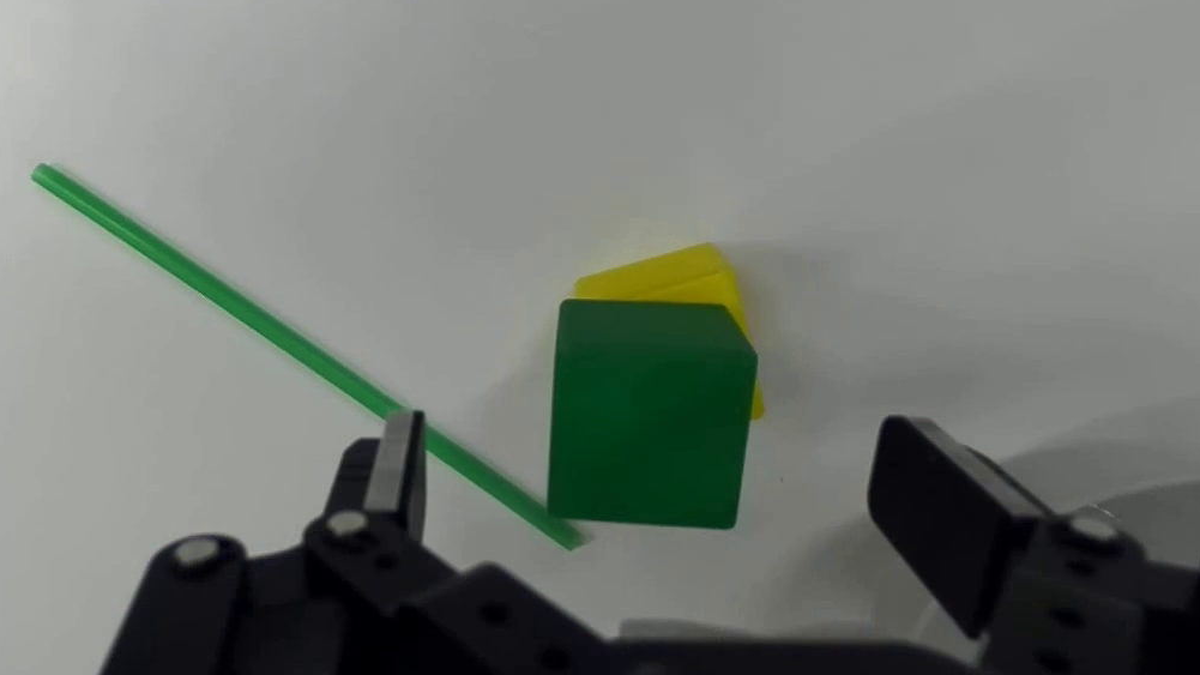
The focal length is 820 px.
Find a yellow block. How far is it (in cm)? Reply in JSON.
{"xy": [683, 276], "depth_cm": 25.4}
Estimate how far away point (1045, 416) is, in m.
0.29
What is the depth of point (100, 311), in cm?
32.5
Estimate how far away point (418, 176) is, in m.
0.29
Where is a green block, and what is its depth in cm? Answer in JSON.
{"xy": [652, 360], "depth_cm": 20.3}
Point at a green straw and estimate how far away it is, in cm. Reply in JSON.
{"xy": [66, 188], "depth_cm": 30.7}
